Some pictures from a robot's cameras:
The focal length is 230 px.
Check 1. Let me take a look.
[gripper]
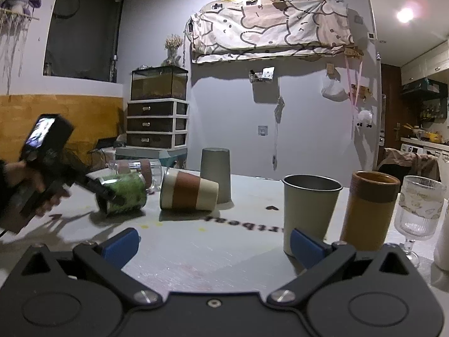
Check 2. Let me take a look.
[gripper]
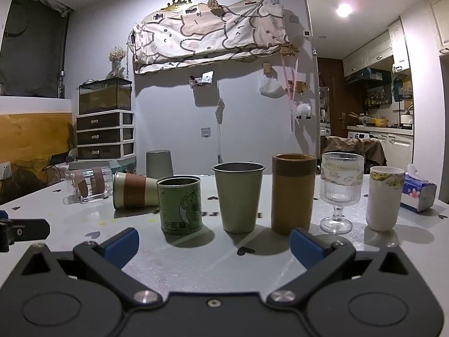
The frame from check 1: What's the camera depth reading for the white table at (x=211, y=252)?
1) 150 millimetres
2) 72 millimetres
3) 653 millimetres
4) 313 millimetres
4
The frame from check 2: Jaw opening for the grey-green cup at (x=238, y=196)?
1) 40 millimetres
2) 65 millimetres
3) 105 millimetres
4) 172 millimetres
2
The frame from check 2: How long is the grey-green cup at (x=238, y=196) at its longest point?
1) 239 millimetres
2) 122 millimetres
2
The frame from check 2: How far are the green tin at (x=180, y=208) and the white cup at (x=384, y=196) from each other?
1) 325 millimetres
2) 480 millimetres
1
